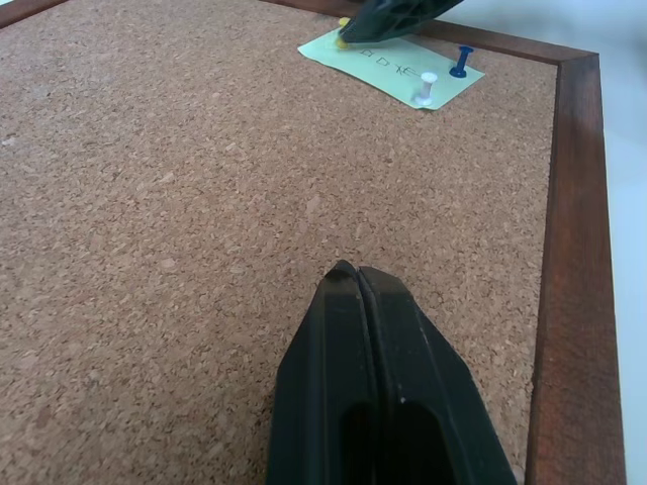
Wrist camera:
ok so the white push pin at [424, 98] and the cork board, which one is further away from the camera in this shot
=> the white push pin
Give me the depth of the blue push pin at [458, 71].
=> approximately 18.2cm
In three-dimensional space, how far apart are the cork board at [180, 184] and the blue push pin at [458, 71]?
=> approximately 13.5cm
